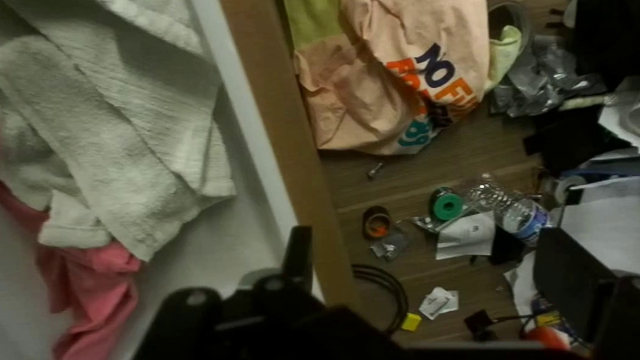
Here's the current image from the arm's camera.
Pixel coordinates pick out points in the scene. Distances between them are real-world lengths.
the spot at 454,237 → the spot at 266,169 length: 535 millimetres.
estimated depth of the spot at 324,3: 592 millimetres.
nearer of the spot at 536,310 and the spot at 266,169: The spot at 266,169.
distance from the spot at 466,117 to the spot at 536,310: 461 millimetres.
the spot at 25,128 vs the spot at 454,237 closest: The spot at 25,128.
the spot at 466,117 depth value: 685 millimetres.
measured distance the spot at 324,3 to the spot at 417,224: 384 millimetres.
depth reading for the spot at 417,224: 752 millimetres.
